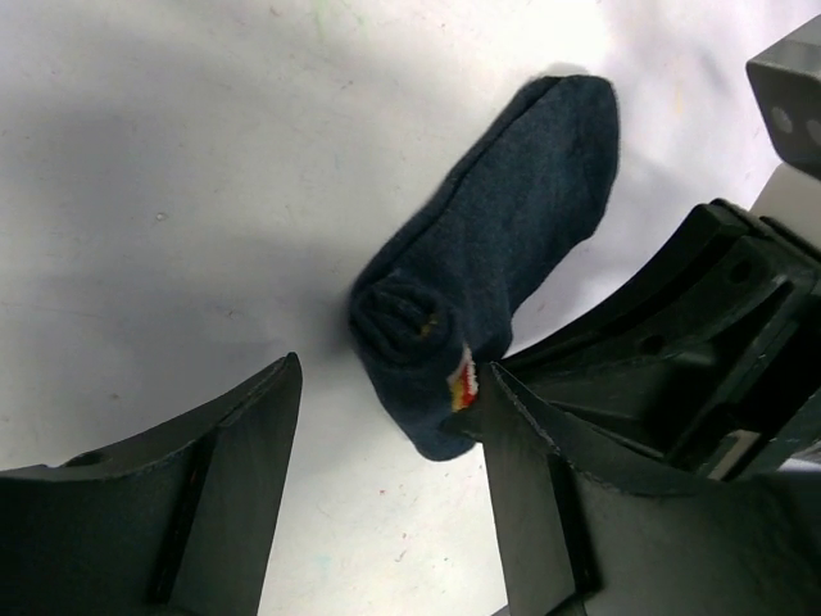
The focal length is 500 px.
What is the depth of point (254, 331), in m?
0.150
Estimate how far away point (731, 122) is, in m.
0.330
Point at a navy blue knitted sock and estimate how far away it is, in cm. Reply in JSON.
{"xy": [434, 300], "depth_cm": 16.4}
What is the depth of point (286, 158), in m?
0.136
